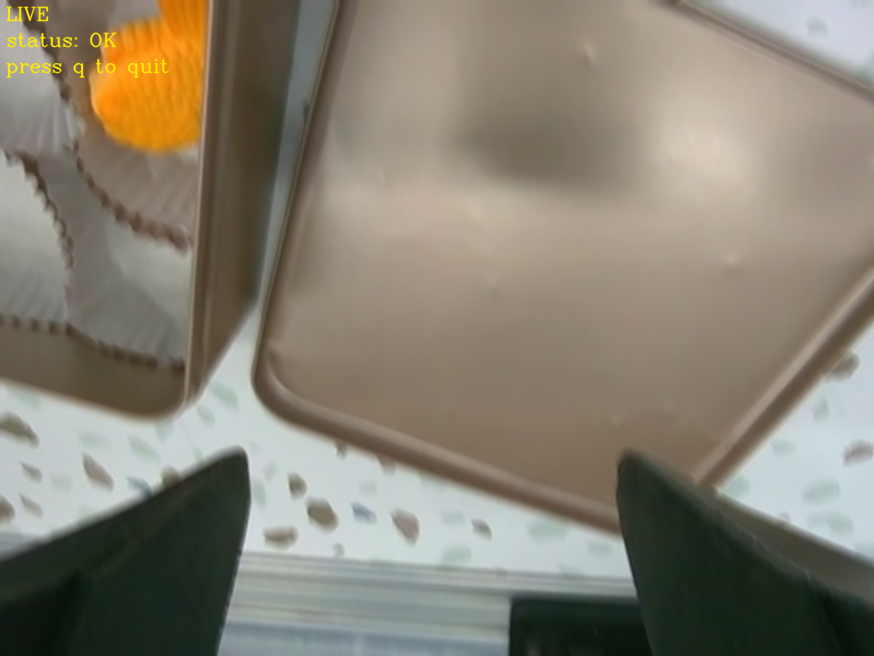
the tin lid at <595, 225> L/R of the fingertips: Right.
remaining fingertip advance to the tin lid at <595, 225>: 98 mm.
